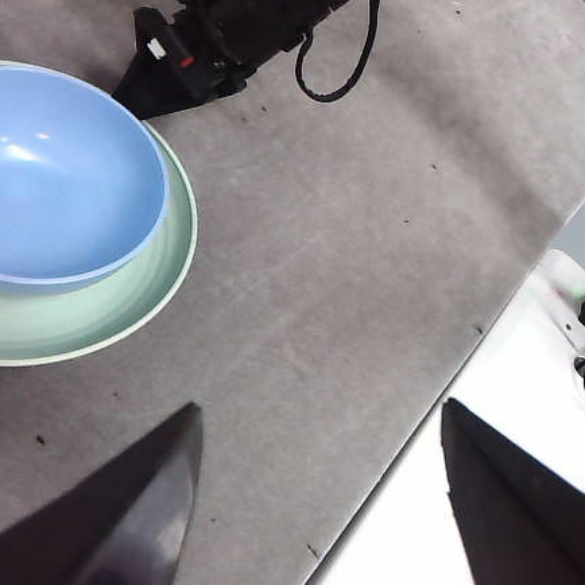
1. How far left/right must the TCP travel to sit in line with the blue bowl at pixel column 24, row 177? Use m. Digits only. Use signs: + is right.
-0.18
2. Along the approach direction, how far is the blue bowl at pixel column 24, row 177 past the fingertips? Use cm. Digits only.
25
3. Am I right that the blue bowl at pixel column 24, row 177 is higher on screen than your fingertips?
yes
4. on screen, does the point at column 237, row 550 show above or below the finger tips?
below
